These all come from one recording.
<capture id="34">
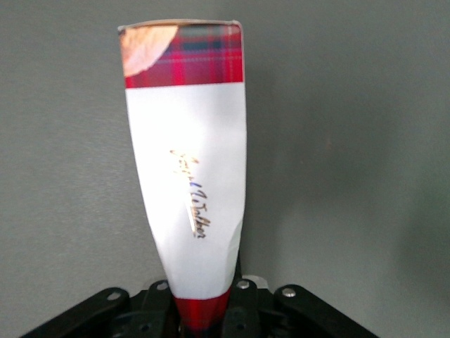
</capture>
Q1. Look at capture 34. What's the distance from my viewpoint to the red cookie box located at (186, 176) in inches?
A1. The distance from the camera to the red cookie box located at (186, 176) comes out to 3.3 inches.

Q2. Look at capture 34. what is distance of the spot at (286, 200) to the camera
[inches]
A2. The spot at (286, 200) appears at a camera distance of 7.6 inches.

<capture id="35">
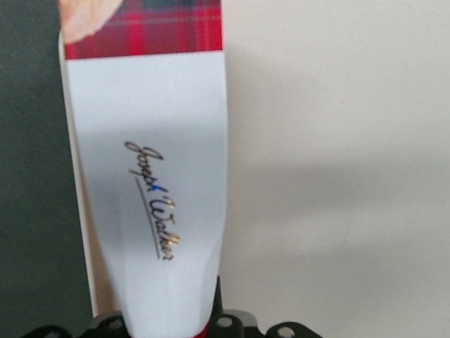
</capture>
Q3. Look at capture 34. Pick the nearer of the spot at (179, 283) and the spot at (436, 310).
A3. Out of the spot at (179, 283) and the spot at (436, 310), closest to the camera is the spot at (179, 283).

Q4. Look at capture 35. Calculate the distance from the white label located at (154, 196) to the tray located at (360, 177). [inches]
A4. The white label located at (154, 196) and the tray located at (360, 177) are 6.3 inches apart.

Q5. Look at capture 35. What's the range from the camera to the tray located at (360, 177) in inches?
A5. The range from the camera to the tray located at (360, 177) is 8.6 inches.

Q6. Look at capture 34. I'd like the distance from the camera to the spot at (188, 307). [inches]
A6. Looking through the camera, the spot at (188, 307) is about 4.0 inches away.

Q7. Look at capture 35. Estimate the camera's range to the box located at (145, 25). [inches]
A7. The camera depth at the box located at (145, 25) is 3.2 inches.

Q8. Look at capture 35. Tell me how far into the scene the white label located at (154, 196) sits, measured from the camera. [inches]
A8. Measured from the camera, the white label located at (154, 196) is 3.6 inches away.

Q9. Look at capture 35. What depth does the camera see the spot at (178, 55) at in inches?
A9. The camera is separated from the spot at (178, 55) by 3.3 inches.

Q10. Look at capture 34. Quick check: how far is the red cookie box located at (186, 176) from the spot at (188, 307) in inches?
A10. Straight-line distance, the red cookie box located at (186, 176) to the spot at (188, 307): 2.1 inches.

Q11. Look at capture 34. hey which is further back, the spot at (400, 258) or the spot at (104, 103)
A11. Of the two, the spot at (400, 258) and the spot at (104, 103), the farther is the spot at (400, 258).

